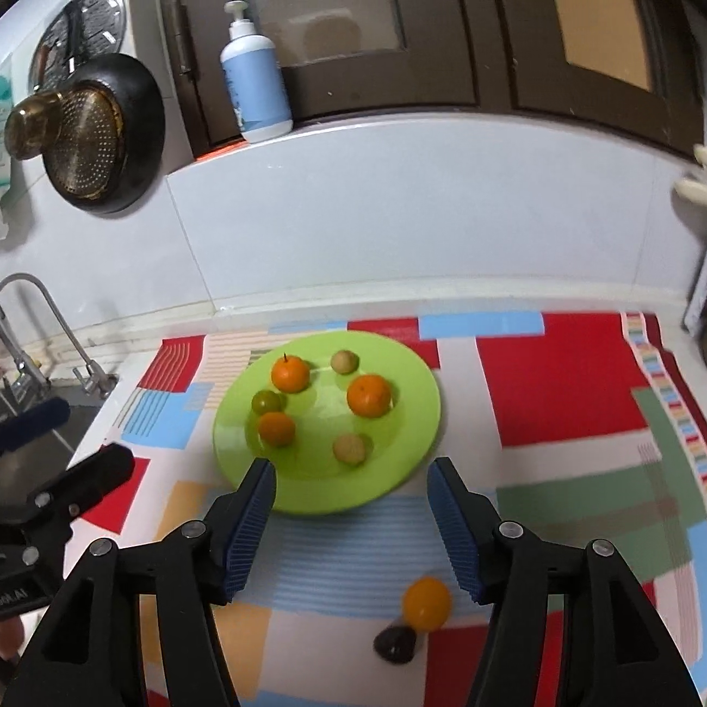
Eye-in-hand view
quick q: the orange at pixel (368, 394) or the plate at pixel (314, 484), which is smaller in real life?
Answer: orange
Is the dark purple fruit at pixel (393, 644) at a smaller or larger distance from the camera than the orange at pixel (368, 394)? Say closer or farther.
Answer: closer
Is the strainer at pixel (124, 138) supposed to come closer to the camera or go farther from the camera to get to the dark purple fruit at pixel (393, 644)?
Answer: closer
left or right: which way does the strainer at pixel (124, 138) go to reach the plate at pixel (314, 484)?
Answer: right
Which way does the dark purple fruit at pixel (393, 644) need to move relative to the camera to reach the plate at pixel (314, 484), farther or closer?
Answer: farther
